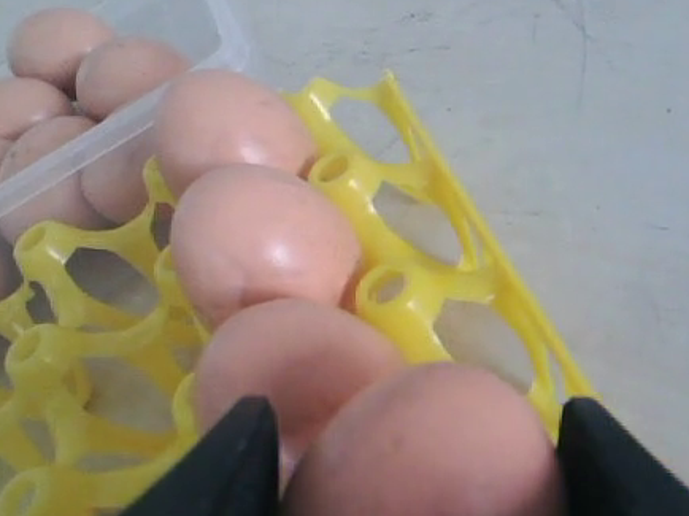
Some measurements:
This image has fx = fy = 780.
(1) If the gripper is at the image centre, which way, right or left, must it move in the image to get away from the yellow tray at pixel (53, 412)?
1. right 2. left
Solution: 1
(2) Turned upside down by a half turn, would the image show the yellow tray at pixel (53, 412) in its right half?
1. yes 2. no
Solution: 1
